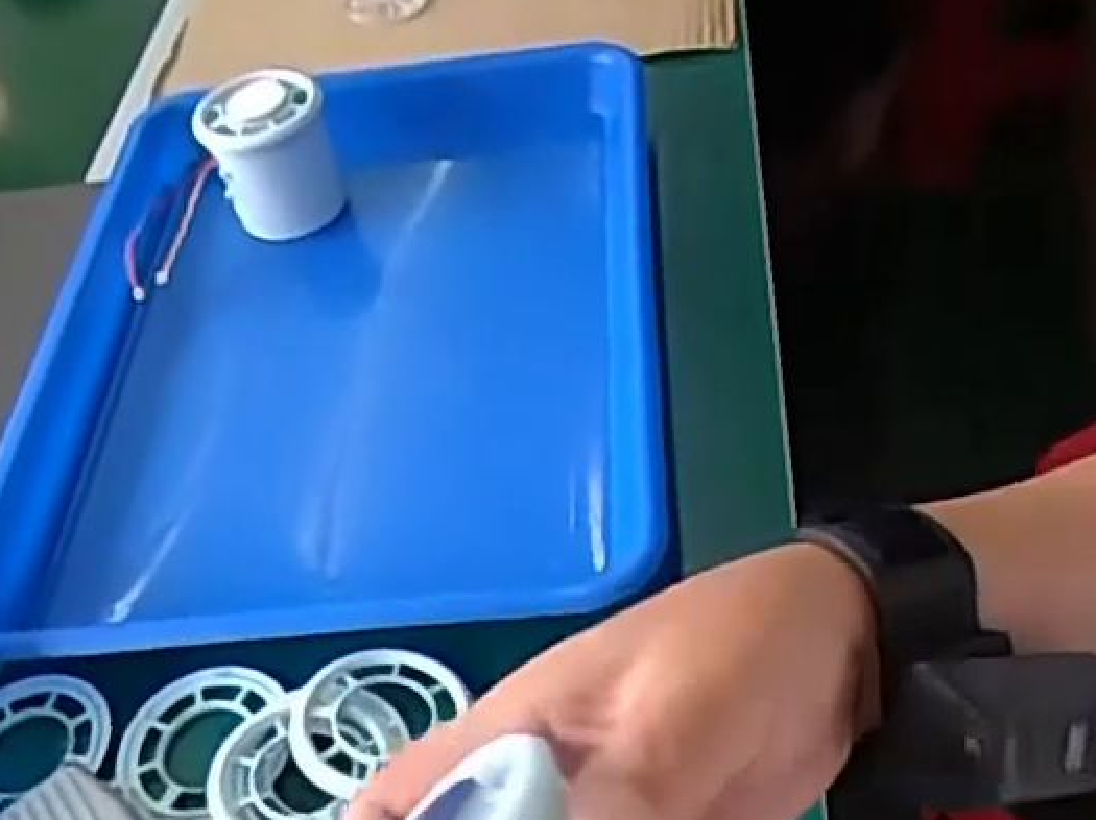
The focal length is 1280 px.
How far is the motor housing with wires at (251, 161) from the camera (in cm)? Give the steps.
Endpoints: (124, 245), (338, 162)
Physical span: about 10.1 cm
Span in pixels = sqrt((338 - 124)^2 + (245 - 162)^2) = 230 px
Depth = focal length * physical span / span in pixels = 1280 * 10.1 / 230 = 56.2 cm
